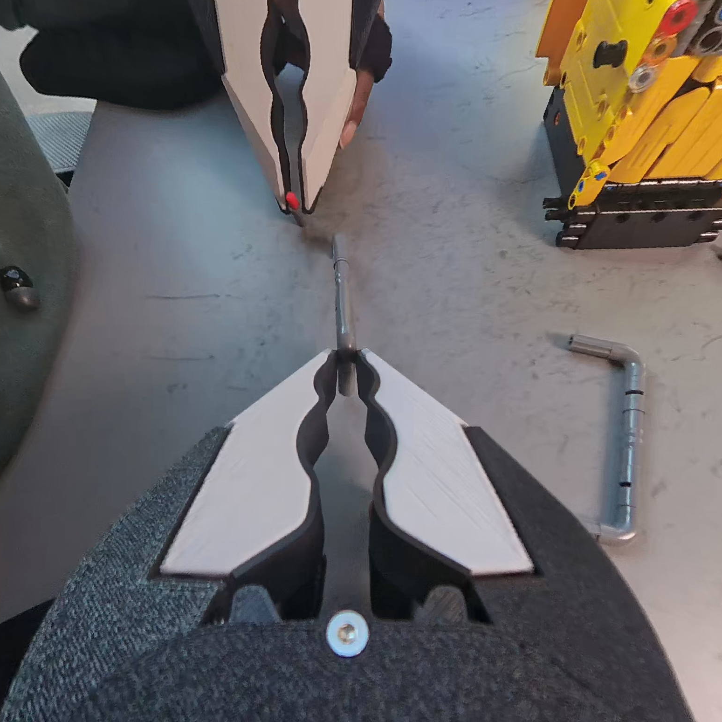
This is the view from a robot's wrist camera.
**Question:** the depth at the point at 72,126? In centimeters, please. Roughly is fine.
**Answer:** 38

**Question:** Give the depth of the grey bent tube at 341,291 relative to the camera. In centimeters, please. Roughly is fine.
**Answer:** 17

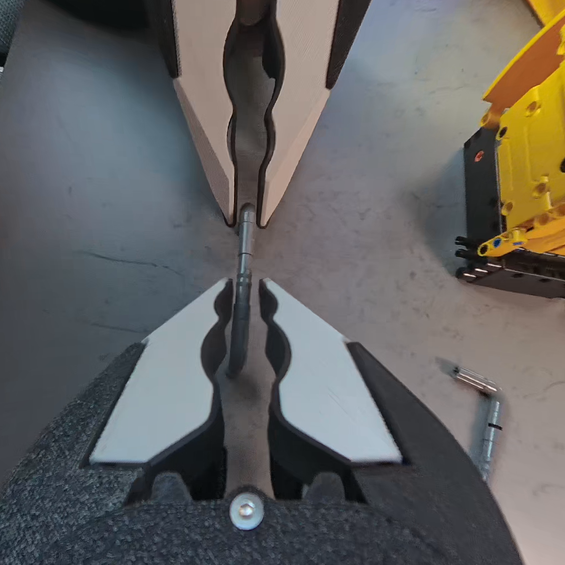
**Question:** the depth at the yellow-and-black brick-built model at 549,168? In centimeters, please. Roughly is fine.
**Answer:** 16

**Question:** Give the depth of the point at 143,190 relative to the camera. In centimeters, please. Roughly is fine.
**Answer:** 18

